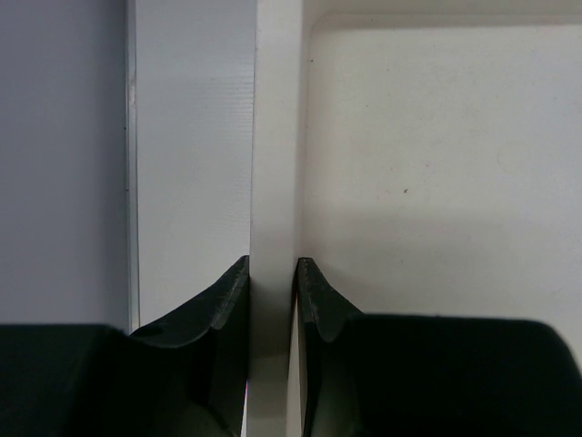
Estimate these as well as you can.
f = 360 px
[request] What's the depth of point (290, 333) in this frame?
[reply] The distance between the lens and point (290, 333) is 123 millimeters.
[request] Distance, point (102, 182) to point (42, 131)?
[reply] A straight line from point (102, 182) to point (42, 131) would be 94 millimeters long.
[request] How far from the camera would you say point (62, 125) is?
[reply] The distance from the camera to point (62, 125) comes out to 334 millimeters.
